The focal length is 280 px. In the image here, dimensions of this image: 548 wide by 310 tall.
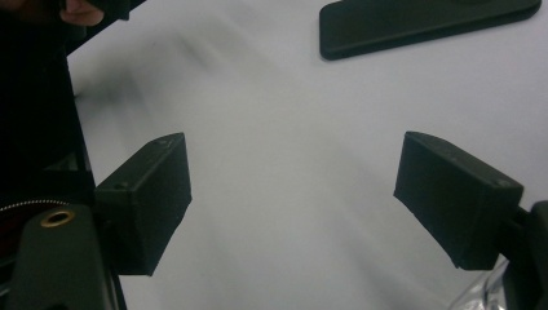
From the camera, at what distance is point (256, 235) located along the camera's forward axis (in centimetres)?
19.0

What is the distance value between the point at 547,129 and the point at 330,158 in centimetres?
12.7

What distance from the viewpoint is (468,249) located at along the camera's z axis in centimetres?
7.3

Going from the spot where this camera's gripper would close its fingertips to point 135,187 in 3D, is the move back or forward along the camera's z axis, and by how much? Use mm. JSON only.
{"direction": "back", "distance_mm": 45}

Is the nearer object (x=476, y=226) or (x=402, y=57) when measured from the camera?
(x=476, y=226)

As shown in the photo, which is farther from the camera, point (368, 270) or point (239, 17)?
point (239, 17)

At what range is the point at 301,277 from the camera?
0.166 m

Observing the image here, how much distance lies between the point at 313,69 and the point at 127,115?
21.2 cm

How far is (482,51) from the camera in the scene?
20.8cm

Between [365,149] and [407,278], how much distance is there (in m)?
0.085

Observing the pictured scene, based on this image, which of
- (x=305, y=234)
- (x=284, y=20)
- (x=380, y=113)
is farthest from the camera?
(x=284, y=20)

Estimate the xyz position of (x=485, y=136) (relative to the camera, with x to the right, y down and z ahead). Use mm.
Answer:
(132, -12, 174)

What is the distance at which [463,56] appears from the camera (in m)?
0.211

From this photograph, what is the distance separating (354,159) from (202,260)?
0.126m

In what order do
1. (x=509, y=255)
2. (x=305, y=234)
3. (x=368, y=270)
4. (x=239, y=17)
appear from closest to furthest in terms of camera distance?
1. (x=509, y=255)
2. (x=368, y=270)
3. (x=305, y=234)
4. (x=239, y=17)

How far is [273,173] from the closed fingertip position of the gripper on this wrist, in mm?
100

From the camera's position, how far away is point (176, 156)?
0.297 ft

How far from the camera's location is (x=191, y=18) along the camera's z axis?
389 mm

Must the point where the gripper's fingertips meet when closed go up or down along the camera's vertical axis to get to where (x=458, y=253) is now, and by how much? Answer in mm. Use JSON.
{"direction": "down", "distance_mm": 21}

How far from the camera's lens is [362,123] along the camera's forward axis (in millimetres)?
208

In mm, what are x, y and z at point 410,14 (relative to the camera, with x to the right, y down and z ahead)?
(117, -120, 238)

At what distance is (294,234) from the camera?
0.596 feet

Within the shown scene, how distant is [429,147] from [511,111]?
13.8 cm

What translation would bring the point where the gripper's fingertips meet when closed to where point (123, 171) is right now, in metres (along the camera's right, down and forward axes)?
(-0.049, -0.002, -0.037)

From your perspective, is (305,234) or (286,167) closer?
(305,234)

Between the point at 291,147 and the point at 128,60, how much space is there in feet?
0.974

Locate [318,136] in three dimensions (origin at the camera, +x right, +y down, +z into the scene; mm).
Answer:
(34, -14, 216)
